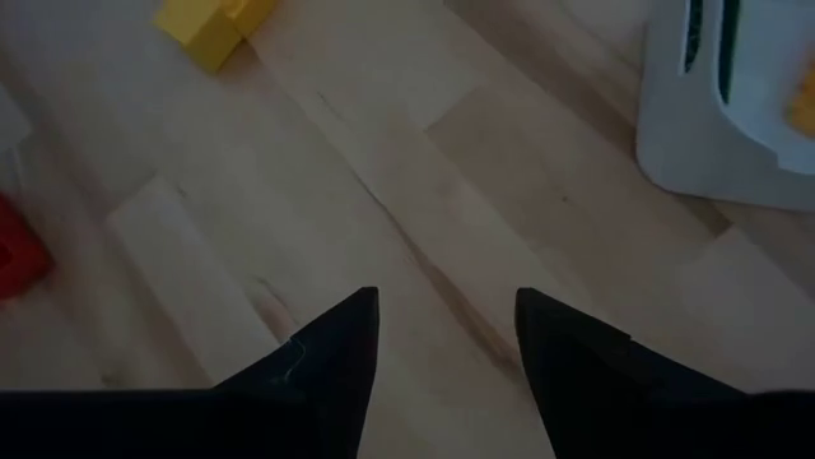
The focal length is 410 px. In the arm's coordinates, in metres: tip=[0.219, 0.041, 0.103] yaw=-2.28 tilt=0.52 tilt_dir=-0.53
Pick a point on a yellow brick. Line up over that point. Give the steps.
Yellow brick: at (194, 19)
Going straight down, the gripper lands at: (452, 299)
Error right in the image ≈ -0.143 m
Error up in the image ≈ 0.154 m
Image right, in the arm's axes = (cos(yaw), sin(yaw)) = (cos(-2.28), sin(-2.28)) = (-0.651, -0.759)
Image up, in the arm's axes = (-sin(yaw), cos(yaw)) = (0.759, -0.651)
Move = error right × image right + error up × image up = -0.143 × (-0.651, -0.759) + 0.154 × (0.759, -0.651) = (0.210, 0.008) m
Goal = tip + move = (0.219, 0.041) + (0.210, 0.008) = (0.429, 0.049) m
Length of the move = √(0.210² + 0.008²) = 0.210 m
Lined up already (within 0.02 m)? 0.210 ≥ 0.02, so no
